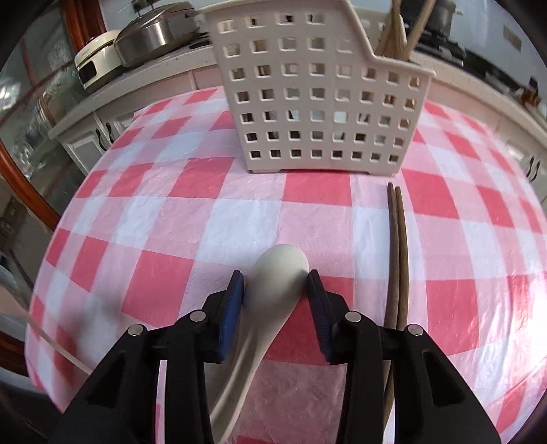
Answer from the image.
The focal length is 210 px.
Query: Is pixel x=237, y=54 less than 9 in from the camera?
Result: Yes.
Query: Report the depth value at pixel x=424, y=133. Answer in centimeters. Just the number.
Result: 21.6
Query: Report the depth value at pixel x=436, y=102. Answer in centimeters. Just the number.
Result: 27.8
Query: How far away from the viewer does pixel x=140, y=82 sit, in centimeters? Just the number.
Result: 32.2
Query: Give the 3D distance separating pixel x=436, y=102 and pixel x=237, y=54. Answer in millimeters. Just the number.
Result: 422
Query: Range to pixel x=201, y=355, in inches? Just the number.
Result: 2.5
